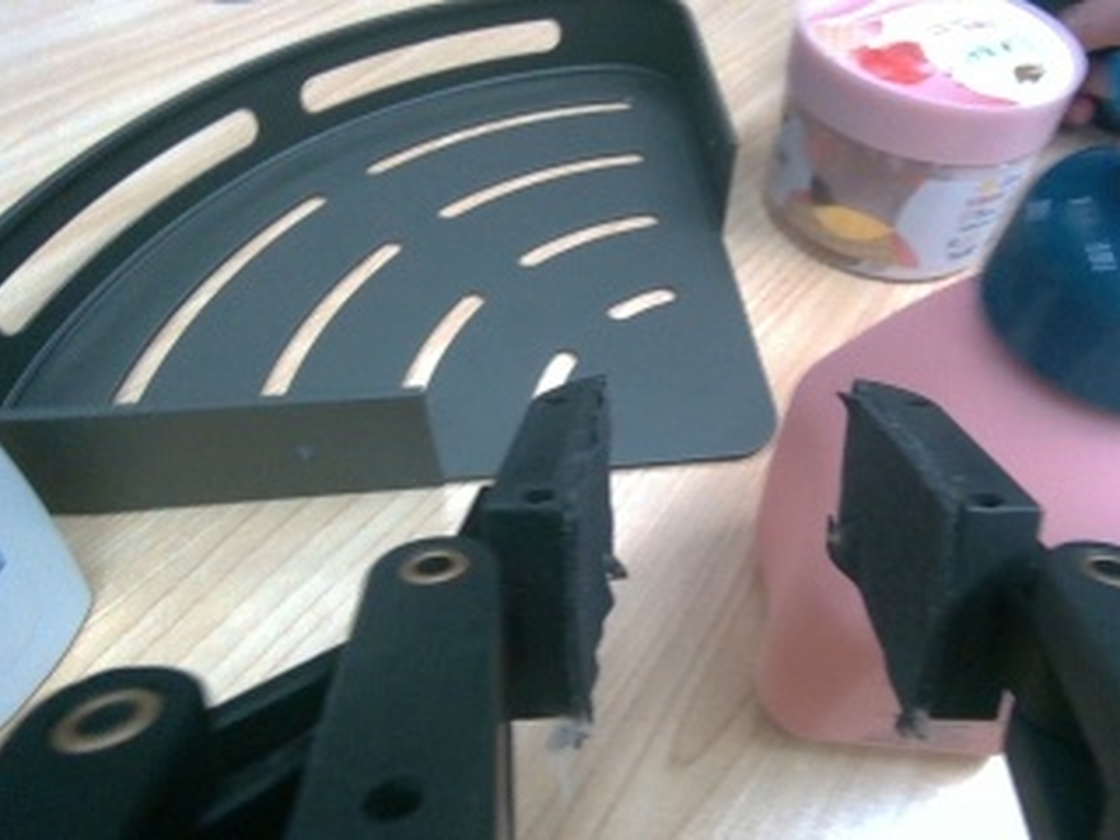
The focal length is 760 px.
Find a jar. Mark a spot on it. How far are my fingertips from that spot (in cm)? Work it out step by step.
Where the fingertips would meet: at (723, 471), depth ≈ 11.4 cm
Jar: at (932, 82), depth ≈ 23.3 cm
Forward = object depth − fingertip depth = 23.3 − 11.4 = 11.9 cm
Right of the fingertips ≈ 7.5 cm
Down from the fingertips ≈ -11.2 cm
Straight-line distance = √(forward² + right² + down²) = √(11.9² + 7.5² + (-11.2)²) = 18.0 cm
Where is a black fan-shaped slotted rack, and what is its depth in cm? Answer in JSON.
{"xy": [474, 215], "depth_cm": 28.4}
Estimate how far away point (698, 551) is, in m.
0.207
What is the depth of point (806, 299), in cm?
27.1
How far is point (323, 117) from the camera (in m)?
0.298
